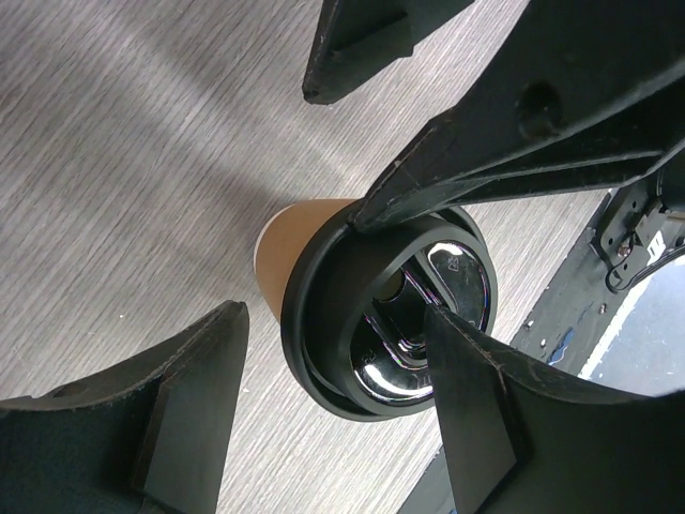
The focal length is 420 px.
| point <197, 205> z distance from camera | 20.0 centimeters |
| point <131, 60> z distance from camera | 17.4 centimeters |
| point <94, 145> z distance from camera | 17.5 centimeters |
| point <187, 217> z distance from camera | 20.0 centimeters |
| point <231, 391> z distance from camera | 12.7 centimeters |
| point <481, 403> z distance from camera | 8.9 centimeters |
